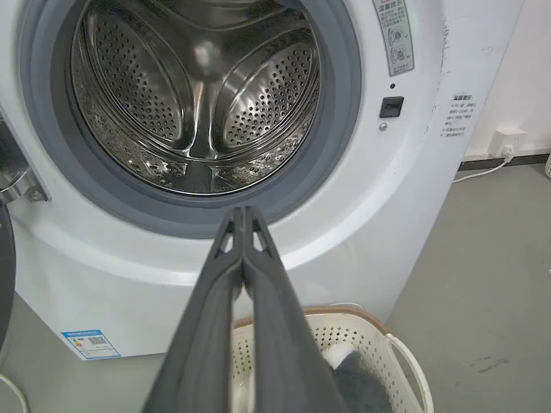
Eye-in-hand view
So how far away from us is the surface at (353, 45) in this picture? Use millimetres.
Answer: 260 mm
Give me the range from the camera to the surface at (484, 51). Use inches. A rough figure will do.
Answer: 10 in
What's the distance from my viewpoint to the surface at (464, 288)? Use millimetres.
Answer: 695 mm
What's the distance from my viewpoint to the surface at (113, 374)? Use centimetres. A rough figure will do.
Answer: 52 cm
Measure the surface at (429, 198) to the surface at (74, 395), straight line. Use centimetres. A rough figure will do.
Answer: 69 cm
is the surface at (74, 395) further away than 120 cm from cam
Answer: No
